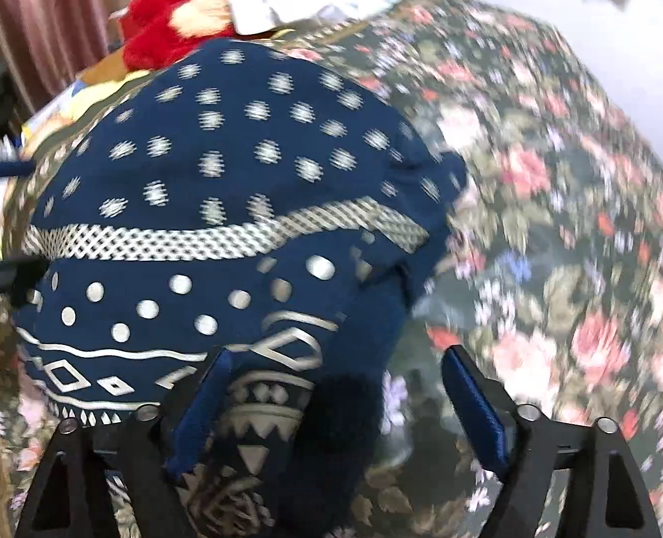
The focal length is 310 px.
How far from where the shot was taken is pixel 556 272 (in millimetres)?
170

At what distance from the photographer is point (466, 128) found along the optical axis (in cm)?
23.6

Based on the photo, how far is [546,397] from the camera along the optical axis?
12.9cm

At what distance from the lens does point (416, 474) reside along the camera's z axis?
0.111m

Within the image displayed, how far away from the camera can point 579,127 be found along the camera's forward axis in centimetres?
30.6

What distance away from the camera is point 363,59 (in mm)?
292

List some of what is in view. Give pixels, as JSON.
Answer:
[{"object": "navy garment", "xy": [234, 208]}]

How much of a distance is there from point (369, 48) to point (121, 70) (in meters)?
0.471

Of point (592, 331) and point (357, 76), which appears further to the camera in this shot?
point (357, 76)

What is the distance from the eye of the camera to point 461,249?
0.179 metres

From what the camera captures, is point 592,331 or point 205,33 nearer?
point 592,331

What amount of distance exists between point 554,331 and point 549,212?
0.321 feet

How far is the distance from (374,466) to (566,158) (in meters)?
0.285

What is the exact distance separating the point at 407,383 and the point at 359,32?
43.4 centimetres

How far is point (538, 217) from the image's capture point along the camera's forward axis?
19.2 cm

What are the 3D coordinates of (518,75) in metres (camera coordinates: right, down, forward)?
(0.282, -0.293, 0.335)

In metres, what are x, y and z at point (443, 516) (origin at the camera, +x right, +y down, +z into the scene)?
(0.049, 0.111, 0.098)

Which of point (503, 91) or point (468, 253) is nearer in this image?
point (468, 253)
